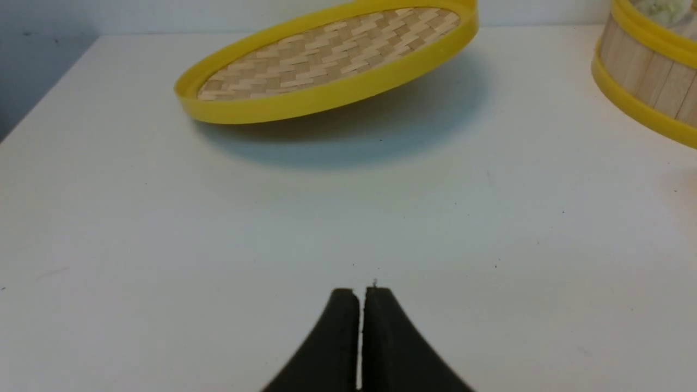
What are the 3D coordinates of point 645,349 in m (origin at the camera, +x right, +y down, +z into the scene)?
(0.150, 0.075, 0.251)

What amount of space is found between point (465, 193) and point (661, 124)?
0.171 m

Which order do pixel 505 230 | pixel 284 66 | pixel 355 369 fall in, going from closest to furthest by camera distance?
pixel 355 369 → pixel 505 230 → pixel 284 66

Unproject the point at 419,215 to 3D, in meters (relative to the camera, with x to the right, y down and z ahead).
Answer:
(0.045, 0.009, 0.320)

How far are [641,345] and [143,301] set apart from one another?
266 mm

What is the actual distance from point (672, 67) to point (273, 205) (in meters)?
0.300

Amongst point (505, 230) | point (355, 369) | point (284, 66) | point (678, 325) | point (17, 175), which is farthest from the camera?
point (284, 66)

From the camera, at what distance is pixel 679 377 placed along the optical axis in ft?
0.786

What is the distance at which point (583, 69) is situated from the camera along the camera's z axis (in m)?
0.452

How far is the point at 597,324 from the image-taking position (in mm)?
261

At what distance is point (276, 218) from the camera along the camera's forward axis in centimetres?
32.1

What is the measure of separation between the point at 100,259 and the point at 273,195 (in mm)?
113

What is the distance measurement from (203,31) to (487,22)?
30.2 cm

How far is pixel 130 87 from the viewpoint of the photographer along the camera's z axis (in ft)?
1.462

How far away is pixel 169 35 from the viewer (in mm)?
523

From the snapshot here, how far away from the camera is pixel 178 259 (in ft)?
0.977

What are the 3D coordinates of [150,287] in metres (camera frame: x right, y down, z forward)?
(-0.115, 0.049, 0.282)

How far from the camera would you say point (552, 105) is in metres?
0.409

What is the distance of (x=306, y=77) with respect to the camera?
1.288 feet

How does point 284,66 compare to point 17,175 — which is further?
point 284,66

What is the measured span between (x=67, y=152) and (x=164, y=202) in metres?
0.107

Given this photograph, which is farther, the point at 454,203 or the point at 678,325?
the point at 454,203

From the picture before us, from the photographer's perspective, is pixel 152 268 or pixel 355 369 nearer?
pixel 355 369
